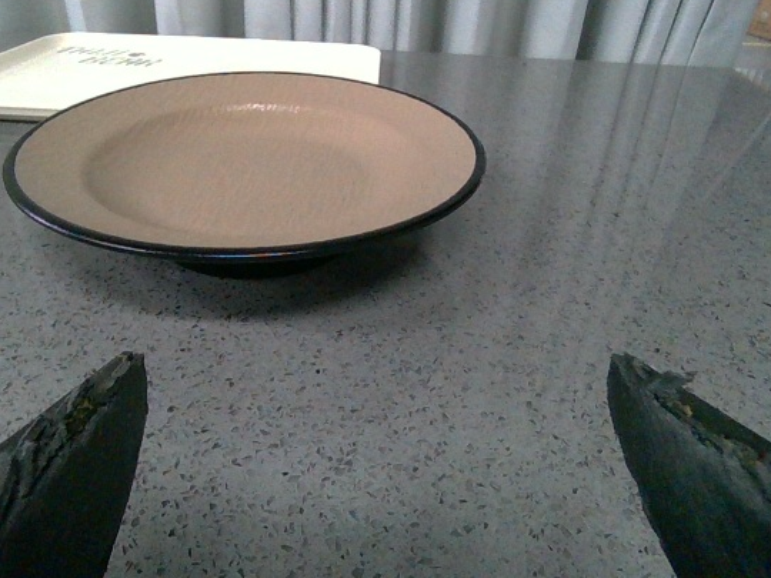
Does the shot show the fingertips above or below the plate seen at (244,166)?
Below.
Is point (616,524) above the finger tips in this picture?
No.
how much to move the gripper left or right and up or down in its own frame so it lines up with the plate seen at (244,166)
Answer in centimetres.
Left 5.0 centimeters and down 5.4 centimeters.
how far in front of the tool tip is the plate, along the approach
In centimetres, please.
Around 22.3 centimeters.
